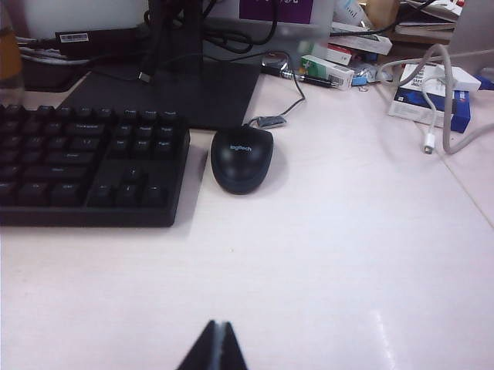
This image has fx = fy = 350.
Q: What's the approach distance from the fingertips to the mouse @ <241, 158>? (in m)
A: 0.229 meters.
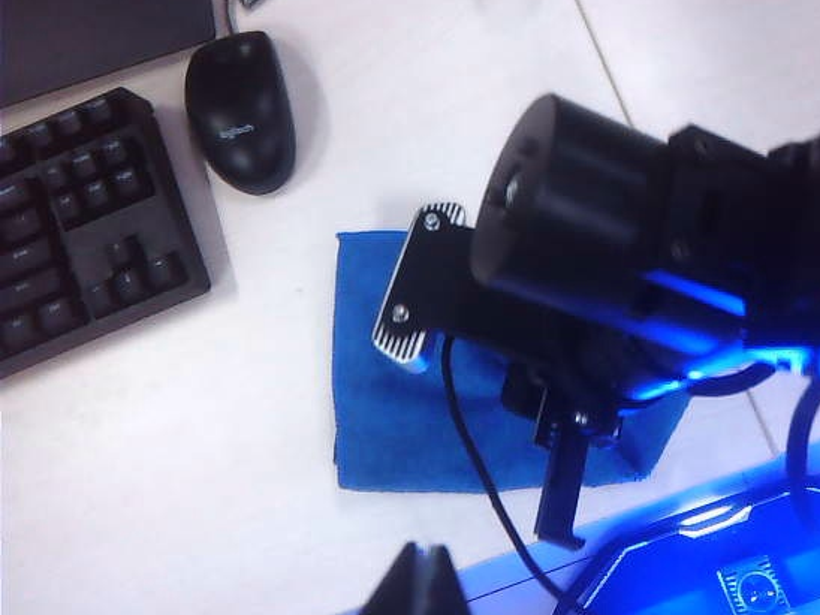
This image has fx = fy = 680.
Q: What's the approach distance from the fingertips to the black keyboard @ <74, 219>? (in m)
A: 0.306 meters.
